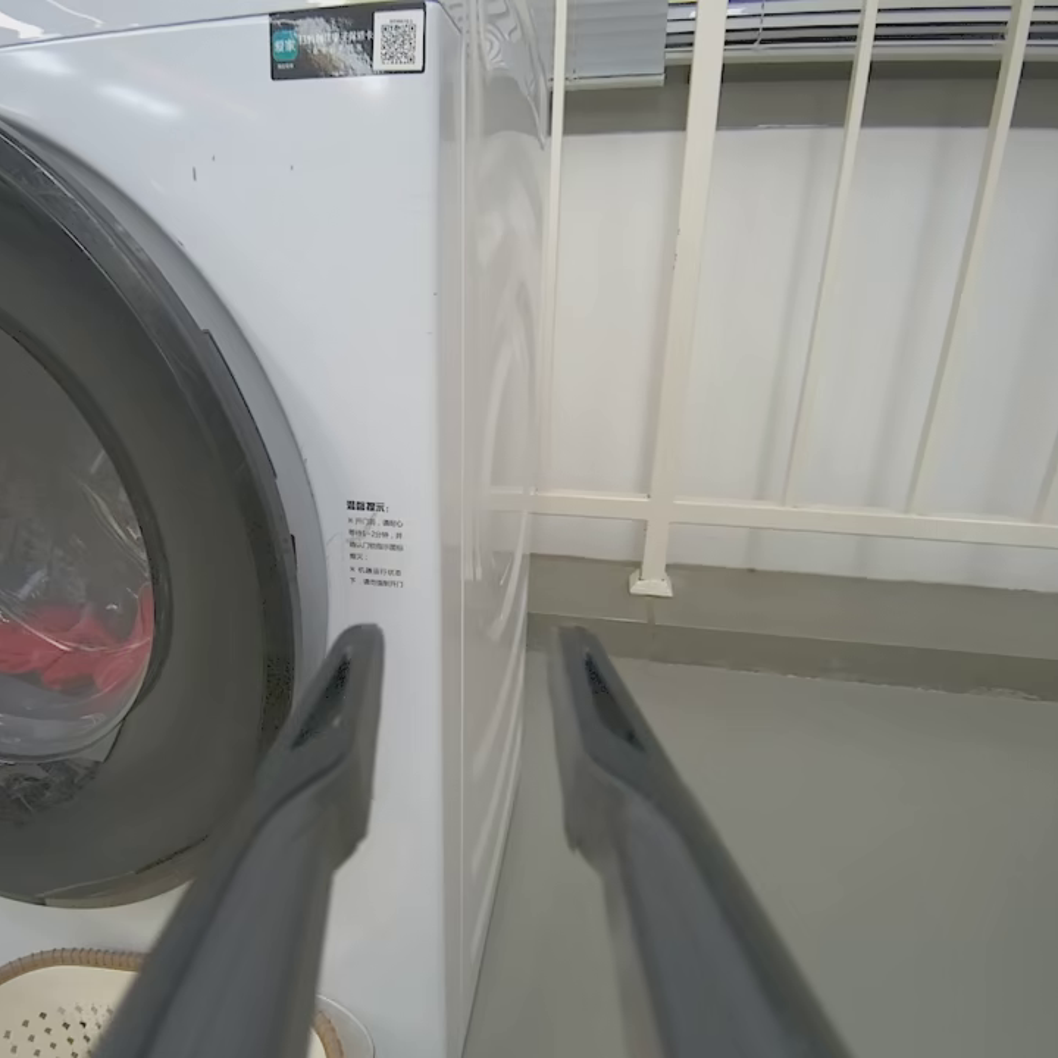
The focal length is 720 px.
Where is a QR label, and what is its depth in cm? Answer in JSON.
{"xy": [346, 40], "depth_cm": 29.0}
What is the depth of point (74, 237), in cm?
29.4
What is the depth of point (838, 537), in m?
1.368
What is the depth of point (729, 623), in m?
1.222
